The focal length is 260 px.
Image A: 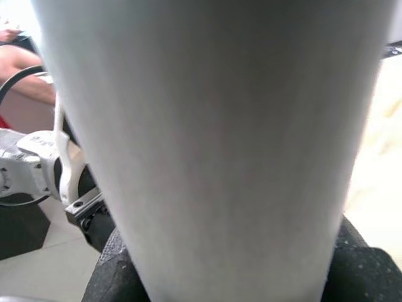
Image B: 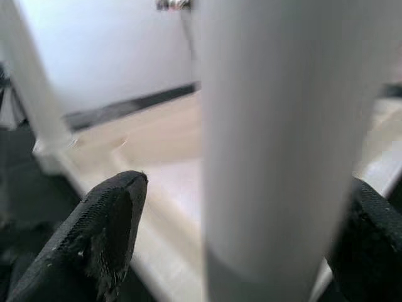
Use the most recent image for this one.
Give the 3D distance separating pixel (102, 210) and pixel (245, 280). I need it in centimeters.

Close to 4.2 cm.

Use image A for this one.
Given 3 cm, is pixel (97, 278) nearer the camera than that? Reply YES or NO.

NO

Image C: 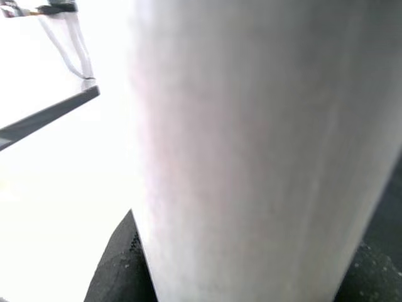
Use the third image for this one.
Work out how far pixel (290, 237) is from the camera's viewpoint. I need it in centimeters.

Somewhere near 5.4 cm.

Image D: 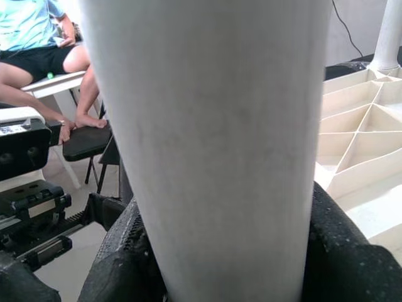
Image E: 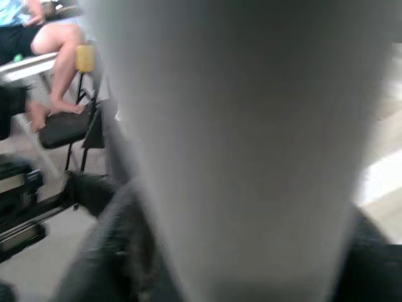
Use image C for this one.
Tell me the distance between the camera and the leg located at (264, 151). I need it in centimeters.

Depth: 4.4 cm.

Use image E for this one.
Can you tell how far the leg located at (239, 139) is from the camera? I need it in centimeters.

Its depth is about 4.8 cm.

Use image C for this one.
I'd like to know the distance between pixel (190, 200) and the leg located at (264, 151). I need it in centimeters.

Just about 1.7 cm.

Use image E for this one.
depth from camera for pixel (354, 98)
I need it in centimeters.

The depth is 4.6 cm.

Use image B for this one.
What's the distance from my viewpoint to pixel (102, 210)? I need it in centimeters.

It's 6.8 cm away.

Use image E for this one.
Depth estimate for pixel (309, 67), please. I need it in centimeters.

Looks like 4.3 cm.

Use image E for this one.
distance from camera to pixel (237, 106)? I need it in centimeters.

Maybe 4.5 cm.

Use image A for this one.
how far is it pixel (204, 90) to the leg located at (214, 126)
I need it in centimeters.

That's roughly 0.6 cm.

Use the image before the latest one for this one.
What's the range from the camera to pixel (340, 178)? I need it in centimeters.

Looks like 23.2 cm.

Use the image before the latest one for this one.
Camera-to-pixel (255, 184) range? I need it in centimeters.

I'd say 5.0 cm.

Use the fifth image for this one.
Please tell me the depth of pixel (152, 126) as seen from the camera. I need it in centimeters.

It's about 5.1 cm away.

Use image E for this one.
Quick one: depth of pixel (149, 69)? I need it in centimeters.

Looks like 4.5 cm.

